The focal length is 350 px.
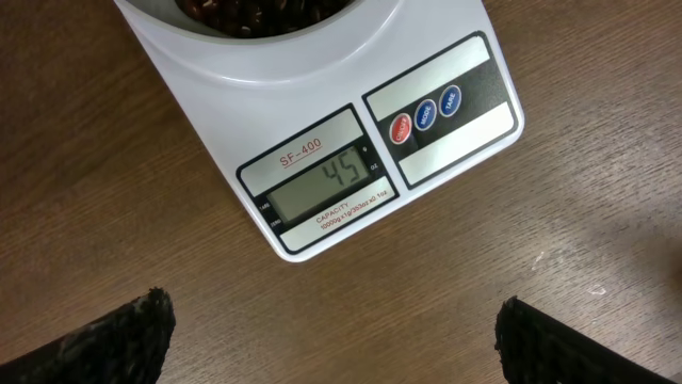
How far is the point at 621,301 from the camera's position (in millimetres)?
221

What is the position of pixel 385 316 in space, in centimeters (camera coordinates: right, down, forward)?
(2.7, 7.6, 21.4)

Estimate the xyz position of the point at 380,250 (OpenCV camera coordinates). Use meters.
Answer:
(0.023, 0.034, 0.208)

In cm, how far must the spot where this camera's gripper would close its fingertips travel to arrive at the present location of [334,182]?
9.4

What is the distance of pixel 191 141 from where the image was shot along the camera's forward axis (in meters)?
0.19

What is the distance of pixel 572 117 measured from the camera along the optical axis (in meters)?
0.20

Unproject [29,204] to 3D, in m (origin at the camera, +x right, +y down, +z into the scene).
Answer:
(-0.176, 0.006, 0.193)

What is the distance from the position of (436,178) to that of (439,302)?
0.08 m

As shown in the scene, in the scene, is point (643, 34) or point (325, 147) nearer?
point (325, 147)

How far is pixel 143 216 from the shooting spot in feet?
0.65

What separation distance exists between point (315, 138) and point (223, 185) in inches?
2.50

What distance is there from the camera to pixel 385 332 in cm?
21.6

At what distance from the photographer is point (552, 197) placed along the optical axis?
20.8cm

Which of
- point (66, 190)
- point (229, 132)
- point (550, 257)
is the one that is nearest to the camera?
point (229, 132)

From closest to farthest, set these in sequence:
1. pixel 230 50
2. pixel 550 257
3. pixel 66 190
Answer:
1. pixel 230 50
2. pixel 66 190
3. pixel 550 257

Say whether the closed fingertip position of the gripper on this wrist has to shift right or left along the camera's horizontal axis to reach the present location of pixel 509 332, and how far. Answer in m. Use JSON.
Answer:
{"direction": "right", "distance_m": 0.046}

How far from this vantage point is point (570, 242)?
21.3 cm

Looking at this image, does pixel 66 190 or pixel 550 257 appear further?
pixel 550 257

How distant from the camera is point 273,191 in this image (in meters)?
0.18

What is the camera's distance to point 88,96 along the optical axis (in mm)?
186

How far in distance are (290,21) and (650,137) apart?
0.22m

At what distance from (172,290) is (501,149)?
20.5 cm

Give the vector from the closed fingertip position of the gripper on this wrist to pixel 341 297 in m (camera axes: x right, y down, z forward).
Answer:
(0.001, 0.030, 0.116)

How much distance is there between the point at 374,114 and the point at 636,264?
0.20 meters

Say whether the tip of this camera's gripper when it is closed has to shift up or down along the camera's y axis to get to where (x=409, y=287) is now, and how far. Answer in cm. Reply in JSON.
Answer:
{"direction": "down", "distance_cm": 2.4}

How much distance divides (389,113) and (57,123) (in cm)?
18.0

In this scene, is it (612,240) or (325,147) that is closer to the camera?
(325,147)
